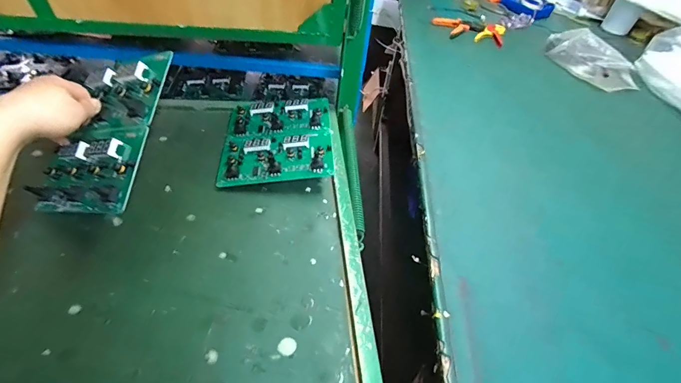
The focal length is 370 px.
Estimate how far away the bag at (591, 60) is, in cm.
115.0
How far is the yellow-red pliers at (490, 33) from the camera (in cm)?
129.3
